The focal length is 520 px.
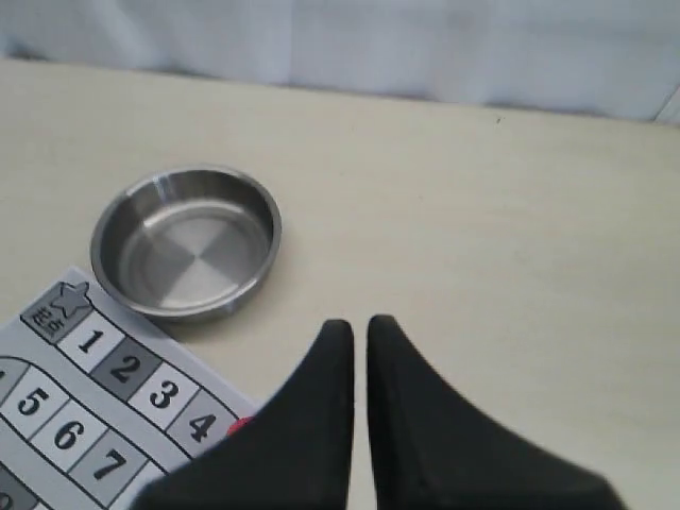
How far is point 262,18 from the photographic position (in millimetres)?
642

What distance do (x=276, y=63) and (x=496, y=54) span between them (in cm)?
28.0

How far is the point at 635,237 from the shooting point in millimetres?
571

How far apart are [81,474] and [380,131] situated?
0.478m

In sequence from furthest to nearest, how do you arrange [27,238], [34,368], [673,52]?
[673,52] > [27,238] > [34,368]

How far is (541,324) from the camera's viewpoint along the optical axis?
50.6 cm

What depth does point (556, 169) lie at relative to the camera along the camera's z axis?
24.74 inches

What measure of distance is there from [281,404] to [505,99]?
685 mm

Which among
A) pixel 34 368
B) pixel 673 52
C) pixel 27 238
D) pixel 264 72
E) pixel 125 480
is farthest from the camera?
pixel 264 72

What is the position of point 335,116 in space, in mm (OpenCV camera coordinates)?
(-5, -153, 679)

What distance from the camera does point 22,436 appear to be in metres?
0.438

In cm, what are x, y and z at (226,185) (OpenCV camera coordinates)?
(-12.0, -5.2, 55.7)

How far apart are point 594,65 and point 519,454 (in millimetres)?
675

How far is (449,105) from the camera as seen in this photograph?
0.695 m

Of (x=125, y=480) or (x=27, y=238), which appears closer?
(x=125, y=480)

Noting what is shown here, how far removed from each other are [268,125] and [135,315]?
0.289 metres

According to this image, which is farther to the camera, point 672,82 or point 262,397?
point 672,82

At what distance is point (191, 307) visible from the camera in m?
0.460

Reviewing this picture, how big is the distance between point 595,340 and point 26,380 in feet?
1.702

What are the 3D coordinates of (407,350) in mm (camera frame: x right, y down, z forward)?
(13, 22, 98)

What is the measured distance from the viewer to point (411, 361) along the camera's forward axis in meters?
0.093

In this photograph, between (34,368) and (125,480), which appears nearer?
(125,480)

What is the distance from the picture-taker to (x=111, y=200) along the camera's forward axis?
0.588 metres
